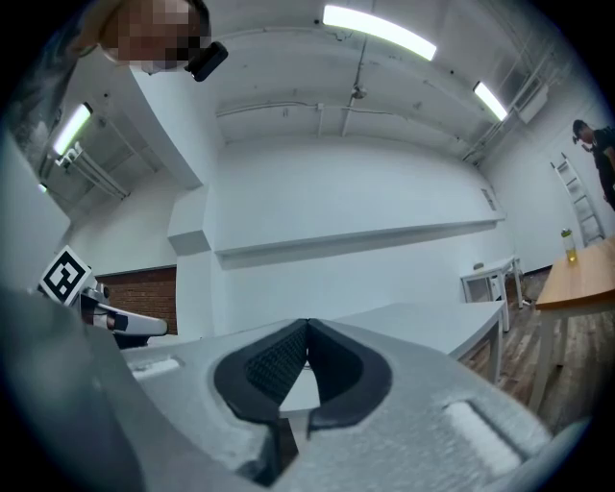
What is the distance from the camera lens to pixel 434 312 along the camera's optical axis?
1017 mm

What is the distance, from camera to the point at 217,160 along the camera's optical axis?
1437 mm

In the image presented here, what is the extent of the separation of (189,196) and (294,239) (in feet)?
3.583

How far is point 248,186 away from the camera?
4.487 ft

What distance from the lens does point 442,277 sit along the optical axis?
1348 mm

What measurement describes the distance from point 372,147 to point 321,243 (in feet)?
5.379

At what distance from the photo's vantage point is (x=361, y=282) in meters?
1.281

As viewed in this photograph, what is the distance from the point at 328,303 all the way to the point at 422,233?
1408 mm

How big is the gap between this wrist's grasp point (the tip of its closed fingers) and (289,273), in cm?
118.6

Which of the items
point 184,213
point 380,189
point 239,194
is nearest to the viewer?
point 184,213

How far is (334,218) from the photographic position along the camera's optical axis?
51.22 inches

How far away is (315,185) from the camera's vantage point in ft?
4.646

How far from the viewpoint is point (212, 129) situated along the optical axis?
4.044 feet

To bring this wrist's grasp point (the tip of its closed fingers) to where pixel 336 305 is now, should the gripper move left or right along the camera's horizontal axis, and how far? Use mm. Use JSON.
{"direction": "right", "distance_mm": 246}

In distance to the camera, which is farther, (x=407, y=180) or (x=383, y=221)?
(x=407, y=180)

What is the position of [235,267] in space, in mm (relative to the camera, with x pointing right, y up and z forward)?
(-679, -196, 1244)

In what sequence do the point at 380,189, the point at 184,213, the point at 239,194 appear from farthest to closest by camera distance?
the point at 380,189 → the point at 239,194 → the point at 184,213

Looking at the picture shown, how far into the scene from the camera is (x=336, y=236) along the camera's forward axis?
1.301 metres

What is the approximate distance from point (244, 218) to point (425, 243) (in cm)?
199.8

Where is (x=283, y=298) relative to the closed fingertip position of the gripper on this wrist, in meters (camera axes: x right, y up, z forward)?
(-0.214, -0.396, 1.090)

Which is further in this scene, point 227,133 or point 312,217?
point 227,133

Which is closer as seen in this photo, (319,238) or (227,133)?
(319,238)

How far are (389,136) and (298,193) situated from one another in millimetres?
1965

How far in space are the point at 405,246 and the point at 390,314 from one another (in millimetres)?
798

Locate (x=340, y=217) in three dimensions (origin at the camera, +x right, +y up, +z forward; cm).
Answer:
(28.7, 26.6, 130.9)

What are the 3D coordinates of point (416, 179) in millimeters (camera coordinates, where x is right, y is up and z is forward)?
(1464, 921, 1614)

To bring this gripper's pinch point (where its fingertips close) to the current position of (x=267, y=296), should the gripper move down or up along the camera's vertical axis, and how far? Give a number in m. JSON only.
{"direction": "down", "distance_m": 0.382}
